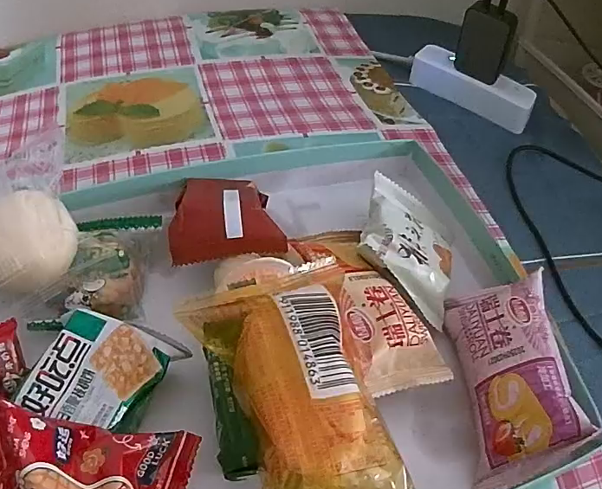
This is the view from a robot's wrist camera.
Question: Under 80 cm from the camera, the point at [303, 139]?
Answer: yes

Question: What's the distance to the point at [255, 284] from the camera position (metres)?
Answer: approximately 0.218 m

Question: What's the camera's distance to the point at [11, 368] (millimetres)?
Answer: approximately 223 mm

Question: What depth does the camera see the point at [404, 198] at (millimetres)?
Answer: approximately 321 mm

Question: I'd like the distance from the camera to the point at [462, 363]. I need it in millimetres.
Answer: approximately 258 mm

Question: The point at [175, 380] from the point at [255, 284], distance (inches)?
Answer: approximately 2.8 in

